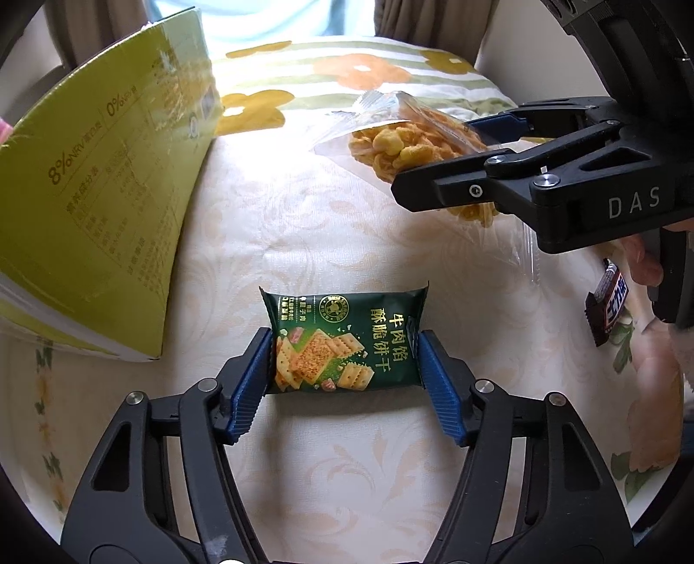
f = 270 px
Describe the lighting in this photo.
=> Bright daylight comes from the window at the back, leaving the foreground more softly lit.
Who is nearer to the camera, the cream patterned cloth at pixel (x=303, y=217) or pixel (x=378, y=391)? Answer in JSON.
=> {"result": "pixel (x=378, y=391)"}
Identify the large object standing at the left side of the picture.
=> It is a yellow-green box with printed text on its side.
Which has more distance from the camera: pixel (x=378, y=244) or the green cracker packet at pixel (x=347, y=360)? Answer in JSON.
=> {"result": "pixel (x=378, y=244)"}
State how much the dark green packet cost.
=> Can't tell its price from the photo.
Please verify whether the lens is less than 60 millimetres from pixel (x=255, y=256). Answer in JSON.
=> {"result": false}
